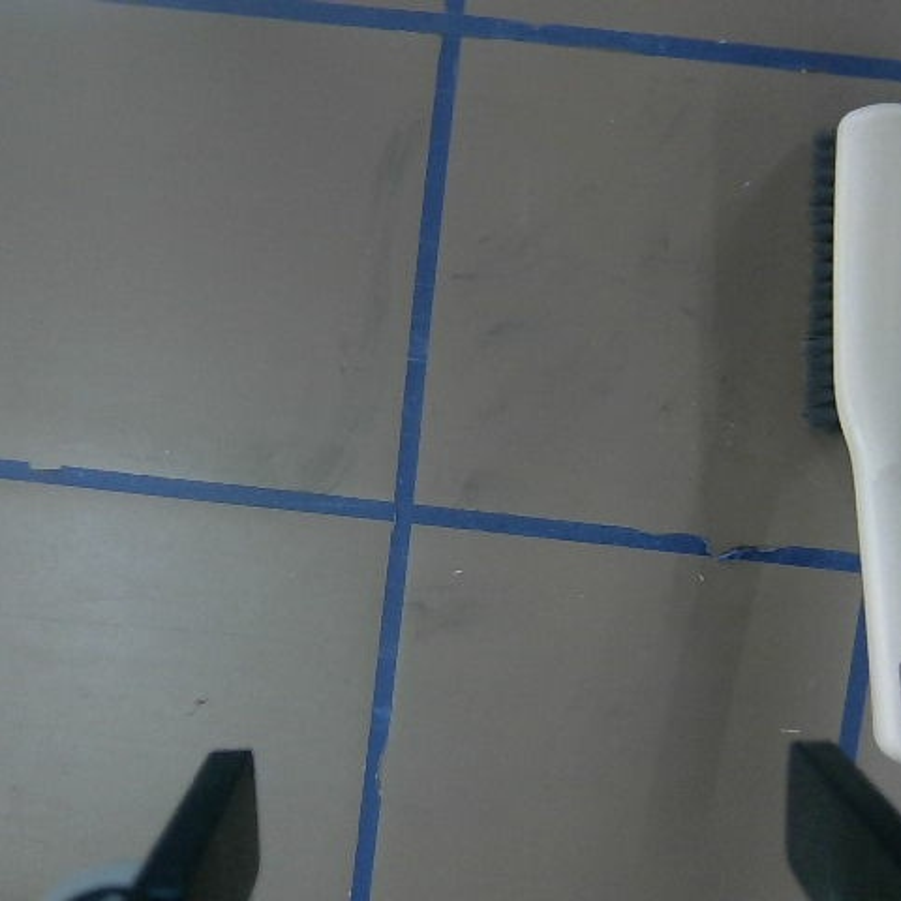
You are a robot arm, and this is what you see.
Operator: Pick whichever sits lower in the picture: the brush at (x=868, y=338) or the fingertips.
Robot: The fingertips
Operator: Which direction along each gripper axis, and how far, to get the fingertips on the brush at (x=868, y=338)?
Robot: Right 16.6cm, up 8.6cm, forward 22.2cm
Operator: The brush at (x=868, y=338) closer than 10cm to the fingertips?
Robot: No
